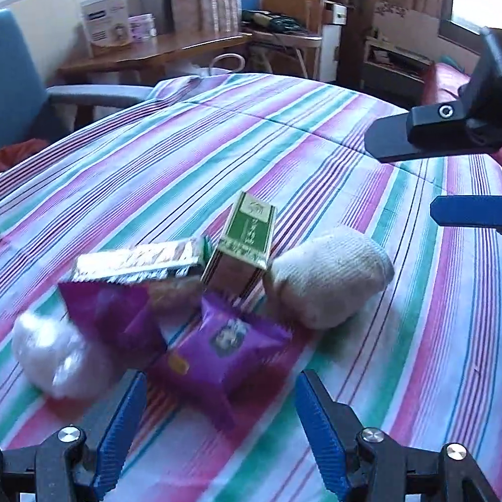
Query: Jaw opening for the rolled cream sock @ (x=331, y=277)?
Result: 5.1 centimetres
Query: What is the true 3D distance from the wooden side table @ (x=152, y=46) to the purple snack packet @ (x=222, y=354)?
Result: 104.4 centimetres
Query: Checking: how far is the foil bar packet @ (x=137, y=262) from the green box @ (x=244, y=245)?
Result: 7.6 centimetres
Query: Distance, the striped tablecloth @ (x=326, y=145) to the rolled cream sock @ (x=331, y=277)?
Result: 24.2 centimetres
